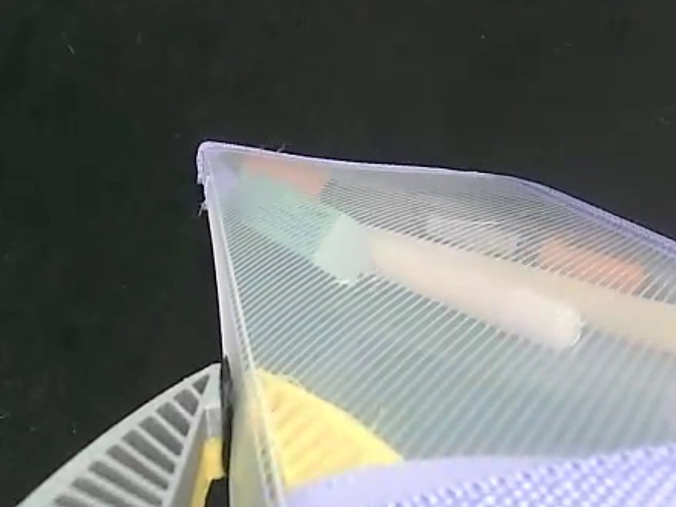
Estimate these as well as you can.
Input: Which lies at the greater depth: point (390, 121) or point (13, 244)? Tell me briefly.
Output: Point (390, 121), I'd say.
Input: Tell me how far into the scene point (246, 37) sits, measured from the camera. I need it in inches. Answer in a sentence.
Output: Point (246, 37) sits about 11.9 inches away.
Input: Depth reading at point (192, 5) in inches? Tell me briefly.
Output: Around 11.6 inches.
Input: depth from camera for point (219, 129)
I need it in inches. Tell me briefly.
Output: 11.7 inches or so.
Input: farther from camera: point (598, 40) or point (227, 28)? Tell me briefly.
Output: Point (598, 40).
Input: how far is it point (598, 40) to point (390, 121)
I need it in inches. Tell me briefly.
Output: About 4.9 inches, straight-line.
